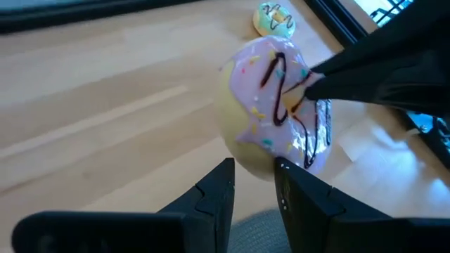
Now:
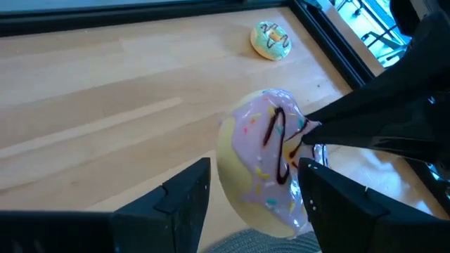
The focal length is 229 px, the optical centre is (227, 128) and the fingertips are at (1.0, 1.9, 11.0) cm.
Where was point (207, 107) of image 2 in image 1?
[211, 94]
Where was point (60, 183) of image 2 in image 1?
[72, 175]
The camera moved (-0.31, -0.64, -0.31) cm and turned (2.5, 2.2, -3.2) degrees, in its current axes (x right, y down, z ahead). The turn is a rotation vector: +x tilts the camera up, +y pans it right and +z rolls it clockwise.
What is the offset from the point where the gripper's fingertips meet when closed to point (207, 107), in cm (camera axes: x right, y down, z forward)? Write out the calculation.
Same point in image 1: (211, 94)
Lens distortion: small
With the camera's turn undone = (211, 94) rotated by (-2.5, -2.2, 3.2) degrees = (204, 103)
Shift in y = 103 - 107 = -4 px, too small to triangulate
Estimated depth ≈ 34.8 cm
Right of the camera = (x - centre x) * depth / focal length = (207 - 227) * 34.8 / 229 = -3.0 cm
Down from the camera = (y - centre y) * depth / focal length = (107 - 128) * 34.8 / 229 = -3.2 cm
From the fingertips = (right, down, depth) - fingertips = (-3.0, -3.2, 34.8) - (1.0, 1.9, 11.0) = (-4.0, -5.1, 23.8) cm
Between the fingers? no
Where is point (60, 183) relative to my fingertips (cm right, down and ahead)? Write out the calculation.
Same point in image 1: (72, 175)
Lens distortion: small
With the camera's turn undone = (72, 175) rotated by (-2.5, -2.2, 3.2) degrees = (55, 178)
Shift in x = 55 - 60 = -5 px, too small to triangulate
Estimated depth ≈ 23.8 cm
Right of the camera ≈ -17.6 cm
Down from the camera ≈ 5.8 cm
From the fingertips = (right, down, depth) - fingertips = (-17.6, 5.8, 23.8) - (1.0, 1.9, 11.0) = (-18.6, 3.9, 12.8) cm
Between the fingers? no
